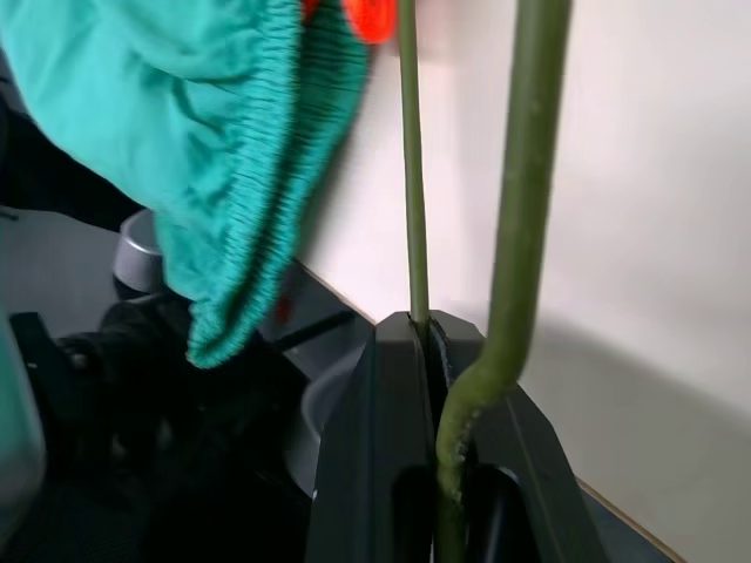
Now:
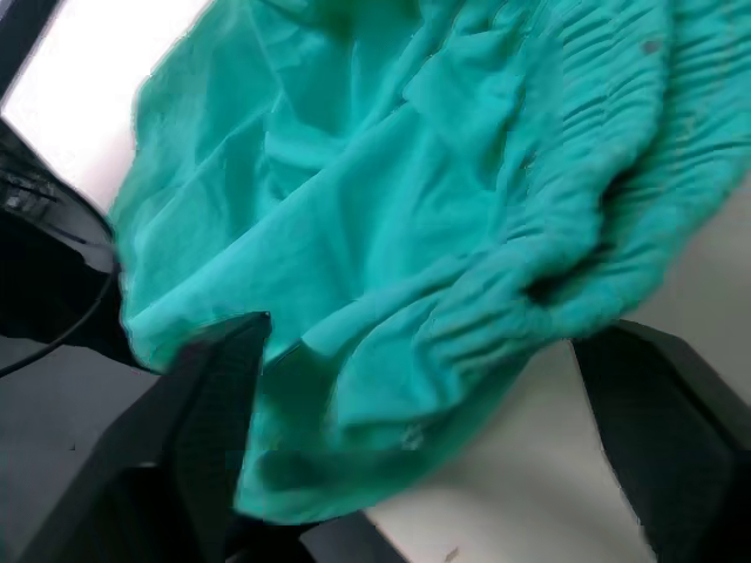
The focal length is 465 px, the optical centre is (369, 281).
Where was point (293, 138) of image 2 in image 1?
out of view
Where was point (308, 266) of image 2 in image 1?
out of view
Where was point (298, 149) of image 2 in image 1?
out of view
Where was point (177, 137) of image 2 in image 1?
out of view
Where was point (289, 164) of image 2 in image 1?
out of view
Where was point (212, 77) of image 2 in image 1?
out of view
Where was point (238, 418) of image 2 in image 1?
on the gripper
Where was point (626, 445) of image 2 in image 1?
on the gripper
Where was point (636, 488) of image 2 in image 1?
on the gripper
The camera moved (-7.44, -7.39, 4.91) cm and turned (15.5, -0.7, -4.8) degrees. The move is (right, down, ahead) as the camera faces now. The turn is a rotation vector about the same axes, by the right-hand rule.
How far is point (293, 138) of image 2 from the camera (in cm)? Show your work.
Same point in image 1: out of view, so can't triangulate
Depth ≈ 14.3 cm
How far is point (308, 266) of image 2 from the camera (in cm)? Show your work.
Same point in image 1: out of view, so can't triangulate
Depth ≈ 11.7 cm
